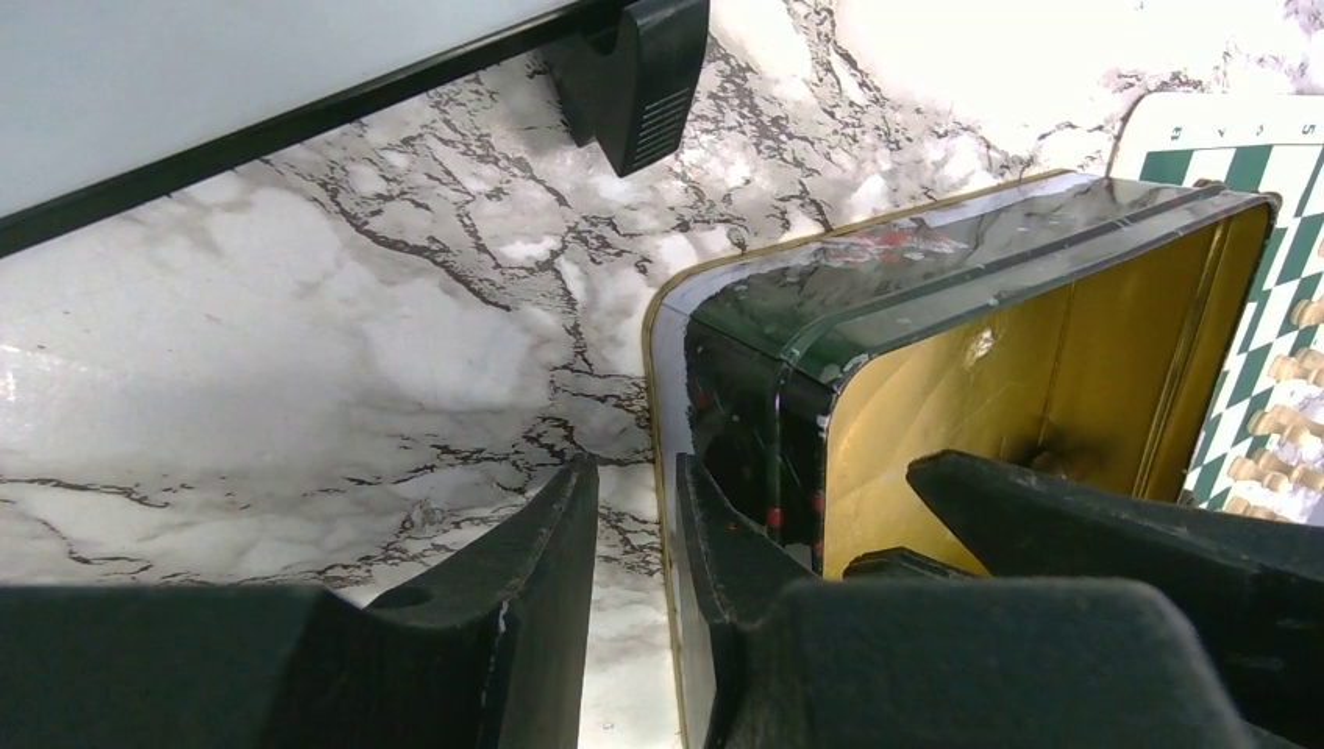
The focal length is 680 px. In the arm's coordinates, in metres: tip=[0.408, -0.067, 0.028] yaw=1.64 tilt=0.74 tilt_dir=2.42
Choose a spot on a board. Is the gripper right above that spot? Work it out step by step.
Board: at (1243, 141)
Where the gripper would land: (610, 447)
Error right in the image ≈ 0.292 m
Error up in the image ≈ 0.063 m
Image right, in the arm's axes = (cos(yaw), sin(yaw)) = (cos(1.64), sin(1.64)) = (-0.069, 0.998)
Image up, in the arm's axes = (-sin(yaw), cos(yaw)) = (-0.998, -0.069)
Move = error right × image right + error up × image up = 0.292 × (-0.069, 0.998) + 0.063 × (-0.998, -0.069) = (-0.083, 0.287) m
Goal = tip + move = (0.408, -0.067) + (-0.083, 0.287) = (0.325, 0.220) m
Length of the move = √((-0.083)² + 0.287²) = 0.299 m
Lined up (within 0.02 m)? 0.299 ≥ 0.02, so no
